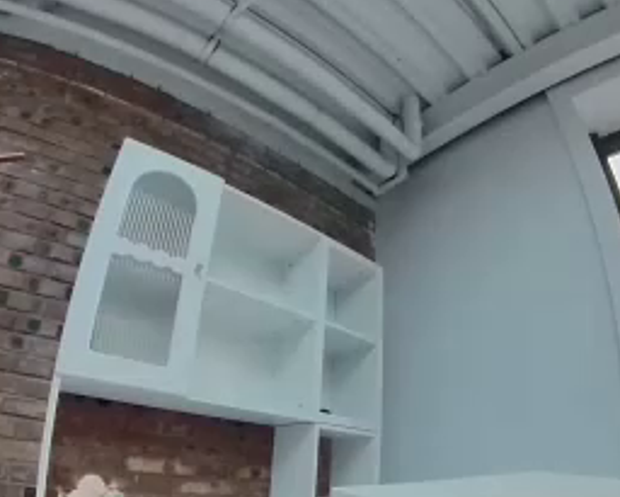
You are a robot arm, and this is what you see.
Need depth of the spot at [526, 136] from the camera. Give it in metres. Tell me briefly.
About 1.64 m.
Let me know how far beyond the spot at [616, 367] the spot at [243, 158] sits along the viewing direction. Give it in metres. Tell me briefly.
Close to 0.82 m.
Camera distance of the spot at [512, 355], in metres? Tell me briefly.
The camera is 1.23 m from the spot at [512, 355].
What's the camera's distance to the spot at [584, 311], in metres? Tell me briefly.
Looks like 1.10 m.
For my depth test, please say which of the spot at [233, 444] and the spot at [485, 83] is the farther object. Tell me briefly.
The spot at [485, 83] sits farther back.
